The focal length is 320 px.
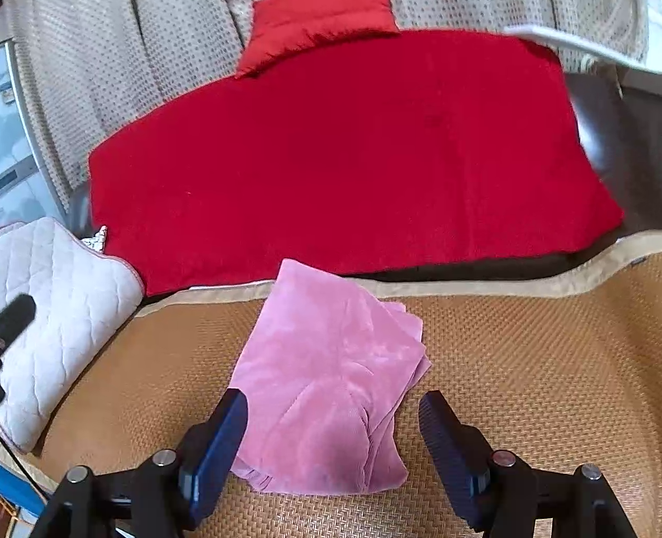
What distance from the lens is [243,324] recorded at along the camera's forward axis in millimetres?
597

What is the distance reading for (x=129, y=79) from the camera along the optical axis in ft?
3.022

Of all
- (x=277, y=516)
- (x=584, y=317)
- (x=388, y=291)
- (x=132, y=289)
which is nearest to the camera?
(x=277, y=516)

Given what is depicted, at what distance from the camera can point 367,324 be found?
42.3cm

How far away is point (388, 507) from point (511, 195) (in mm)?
615

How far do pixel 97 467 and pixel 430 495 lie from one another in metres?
0.509

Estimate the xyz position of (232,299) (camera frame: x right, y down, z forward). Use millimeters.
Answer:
(-216, 65, 688)

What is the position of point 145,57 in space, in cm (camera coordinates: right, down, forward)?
(-68.2, -81.8, 87.7)

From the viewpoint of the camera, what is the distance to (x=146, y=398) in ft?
1.572

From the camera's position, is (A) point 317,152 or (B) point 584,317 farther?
(A) point 317,152

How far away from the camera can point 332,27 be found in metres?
0.641

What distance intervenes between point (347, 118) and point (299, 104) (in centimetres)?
12.3

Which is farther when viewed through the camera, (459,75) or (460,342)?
(459,75)

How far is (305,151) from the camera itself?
709 millimetres

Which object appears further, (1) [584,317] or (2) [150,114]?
(2) [150,114]

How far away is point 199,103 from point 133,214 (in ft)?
1.246

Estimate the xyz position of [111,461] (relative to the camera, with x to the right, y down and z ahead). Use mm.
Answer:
(-362, 301, 370)

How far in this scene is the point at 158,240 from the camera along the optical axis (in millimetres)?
818

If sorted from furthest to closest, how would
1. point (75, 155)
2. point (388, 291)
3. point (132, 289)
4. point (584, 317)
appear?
1. point (75, 155)
2. point (132, 289)
3. point (388, 291)
4. point (584, 317)

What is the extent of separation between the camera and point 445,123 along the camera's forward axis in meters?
0.629

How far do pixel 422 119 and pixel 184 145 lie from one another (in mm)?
610

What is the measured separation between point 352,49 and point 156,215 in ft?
2.212

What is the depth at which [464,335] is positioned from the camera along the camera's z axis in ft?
1.508
